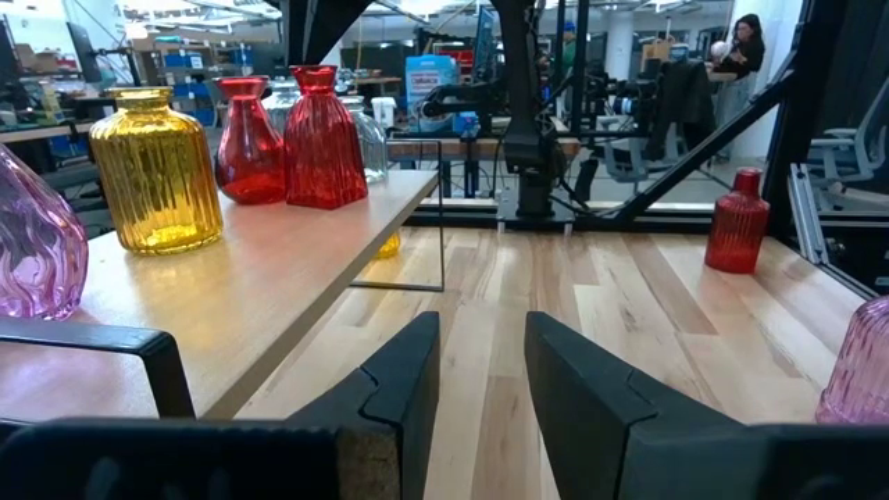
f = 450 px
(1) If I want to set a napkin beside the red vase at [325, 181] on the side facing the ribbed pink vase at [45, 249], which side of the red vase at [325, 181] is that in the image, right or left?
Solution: Left.
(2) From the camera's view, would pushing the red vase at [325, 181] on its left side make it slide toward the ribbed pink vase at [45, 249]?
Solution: No.
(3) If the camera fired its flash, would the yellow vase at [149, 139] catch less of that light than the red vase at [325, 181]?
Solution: No.
